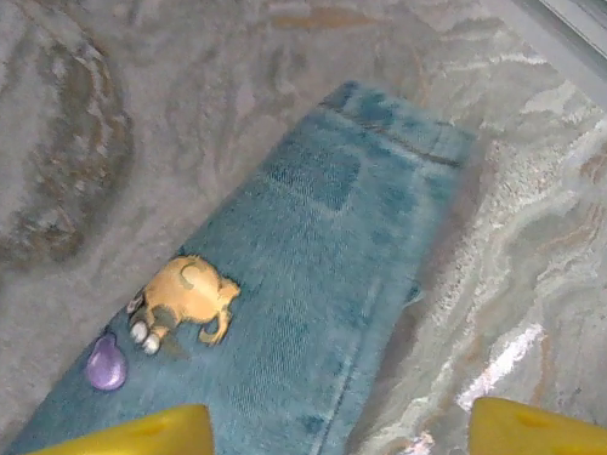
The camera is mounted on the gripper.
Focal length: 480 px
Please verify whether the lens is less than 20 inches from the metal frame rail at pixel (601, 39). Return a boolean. true
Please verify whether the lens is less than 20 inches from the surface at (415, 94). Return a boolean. true
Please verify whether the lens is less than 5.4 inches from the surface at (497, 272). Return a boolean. false
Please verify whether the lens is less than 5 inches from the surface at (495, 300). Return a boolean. false
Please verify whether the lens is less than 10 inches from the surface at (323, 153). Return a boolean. true
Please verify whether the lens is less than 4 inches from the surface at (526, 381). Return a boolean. false
